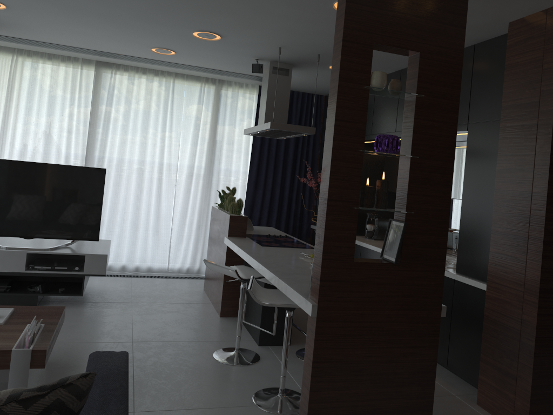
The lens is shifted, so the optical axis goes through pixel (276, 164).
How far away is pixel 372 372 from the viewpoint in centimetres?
245

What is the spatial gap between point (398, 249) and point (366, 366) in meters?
0.62

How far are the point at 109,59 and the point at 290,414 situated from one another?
4395mm

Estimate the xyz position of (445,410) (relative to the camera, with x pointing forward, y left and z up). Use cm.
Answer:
(301, -107, -155)

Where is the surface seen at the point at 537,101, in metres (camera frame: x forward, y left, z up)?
(2.92, -1.60, 0.39)

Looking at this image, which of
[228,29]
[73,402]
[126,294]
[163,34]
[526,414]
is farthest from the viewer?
[126,294]

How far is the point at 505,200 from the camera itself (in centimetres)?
308

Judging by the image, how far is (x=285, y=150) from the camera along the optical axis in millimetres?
6531

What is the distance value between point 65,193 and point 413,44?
11.4ft

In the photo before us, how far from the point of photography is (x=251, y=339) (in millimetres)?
3975

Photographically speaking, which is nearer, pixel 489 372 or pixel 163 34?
pixel 489 372

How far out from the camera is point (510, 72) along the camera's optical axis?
3157mm

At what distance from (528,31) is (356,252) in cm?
295

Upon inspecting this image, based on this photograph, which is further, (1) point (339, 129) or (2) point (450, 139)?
(2) point (450, 139)

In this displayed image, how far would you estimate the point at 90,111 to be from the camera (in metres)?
5.80

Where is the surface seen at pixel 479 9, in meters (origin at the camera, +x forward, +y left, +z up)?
(3.04, -1.29, 0.99)

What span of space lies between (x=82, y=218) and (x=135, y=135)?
5.49 feet

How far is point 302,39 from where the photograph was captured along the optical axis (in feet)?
13.3

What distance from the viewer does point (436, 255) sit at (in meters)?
2.57

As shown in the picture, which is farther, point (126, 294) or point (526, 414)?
point (126, 294)

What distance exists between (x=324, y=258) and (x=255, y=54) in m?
2.86

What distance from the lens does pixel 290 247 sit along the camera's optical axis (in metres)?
4.18

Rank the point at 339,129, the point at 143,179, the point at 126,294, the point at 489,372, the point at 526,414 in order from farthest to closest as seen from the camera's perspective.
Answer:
the point at 143,179 > the point at 126,294 > the point at 489,372 > the point at 526,414 > the point at 339,129
